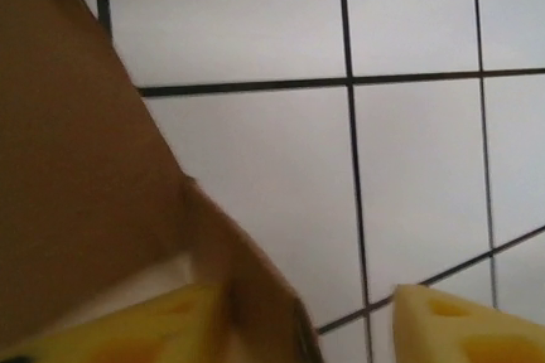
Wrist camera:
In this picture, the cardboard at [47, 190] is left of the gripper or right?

Left.

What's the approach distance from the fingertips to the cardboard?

Approx. 1.7 inches.

